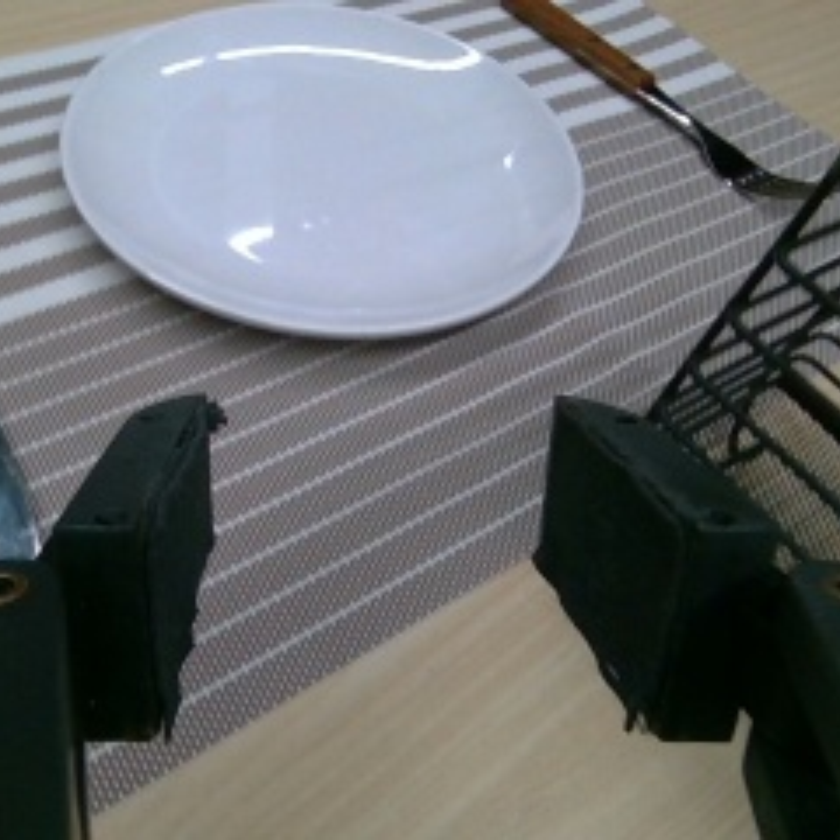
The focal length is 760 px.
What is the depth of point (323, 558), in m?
0.22
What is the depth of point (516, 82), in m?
0.33
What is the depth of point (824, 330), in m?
0.29
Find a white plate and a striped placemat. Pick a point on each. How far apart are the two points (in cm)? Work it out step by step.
White plate: pixel (327, 169), depth ≈ 30.8 cm
Striped placemat: pixel (383, 442), depth ≈ 24.1 cm
Offset across the image ≈ 11.0 cm
Depth offset = 30.8 - 24.1 = 6.7 cm
Straight-line distance = sqrt(offset across the image^2 + depth offset^2) = sqrt(11.0^2 + 6.7^2) = 12.9 cm
